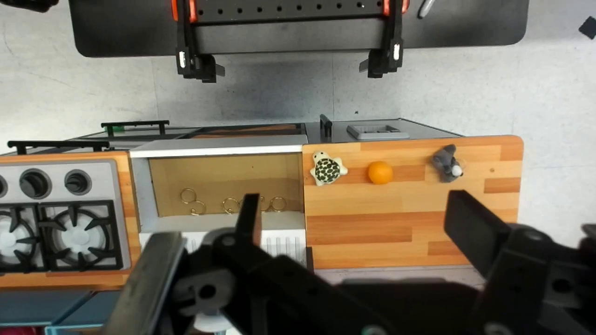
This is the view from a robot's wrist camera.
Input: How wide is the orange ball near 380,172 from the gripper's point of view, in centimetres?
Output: Approx. 4.5 cm.
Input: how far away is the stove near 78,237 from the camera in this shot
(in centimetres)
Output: Approx. 65.8 cm.
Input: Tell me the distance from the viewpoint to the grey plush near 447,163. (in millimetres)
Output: Approx. 596 mm.
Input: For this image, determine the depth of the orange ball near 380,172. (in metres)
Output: Approx. 0.611 m.
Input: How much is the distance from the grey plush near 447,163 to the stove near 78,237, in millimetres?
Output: Approx. 699 mm.
